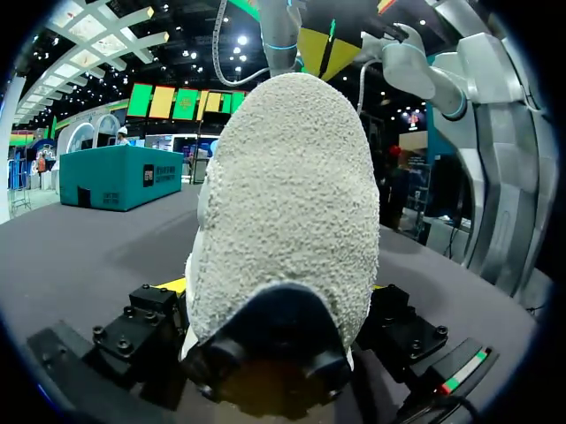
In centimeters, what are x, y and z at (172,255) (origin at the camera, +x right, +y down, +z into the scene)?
(-11.7, 4.9, 18.1)

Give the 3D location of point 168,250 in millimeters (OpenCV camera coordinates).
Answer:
(-127, 46, 190)

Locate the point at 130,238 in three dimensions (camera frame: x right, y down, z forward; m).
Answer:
(-0.198, 0.037, 0.194)

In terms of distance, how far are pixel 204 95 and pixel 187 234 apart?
224.68 inches

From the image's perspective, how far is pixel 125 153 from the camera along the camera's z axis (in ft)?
0.886

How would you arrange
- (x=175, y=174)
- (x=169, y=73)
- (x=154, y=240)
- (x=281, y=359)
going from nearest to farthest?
(x=281, y=359)
(x=154, y=240)
(x=175, y=174)
(x=169, y=73)

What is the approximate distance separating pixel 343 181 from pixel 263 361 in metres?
0.061

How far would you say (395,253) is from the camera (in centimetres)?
25.2

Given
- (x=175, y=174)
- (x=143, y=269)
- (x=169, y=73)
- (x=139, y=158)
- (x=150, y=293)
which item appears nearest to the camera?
(x=150, y=293)

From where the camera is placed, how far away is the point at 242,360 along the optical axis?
4.1 cm

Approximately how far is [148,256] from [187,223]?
13.0 cm

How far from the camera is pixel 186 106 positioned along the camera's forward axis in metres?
4.333

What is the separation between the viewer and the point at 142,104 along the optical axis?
3.829 meters

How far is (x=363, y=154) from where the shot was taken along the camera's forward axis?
0.206 feet

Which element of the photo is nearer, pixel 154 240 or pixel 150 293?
pixel 150 293

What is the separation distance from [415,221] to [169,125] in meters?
6.047

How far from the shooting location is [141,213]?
30.7 cm

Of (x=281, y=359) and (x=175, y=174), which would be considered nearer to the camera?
(x=281, y=359)

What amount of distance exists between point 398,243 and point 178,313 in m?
0.370

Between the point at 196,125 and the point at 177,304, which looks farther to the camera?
the point at 196,125

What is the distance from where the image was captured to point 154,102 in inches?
155.95

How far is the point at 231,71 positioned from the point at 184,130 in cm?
216.7

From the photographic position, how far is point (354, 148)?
61 mm
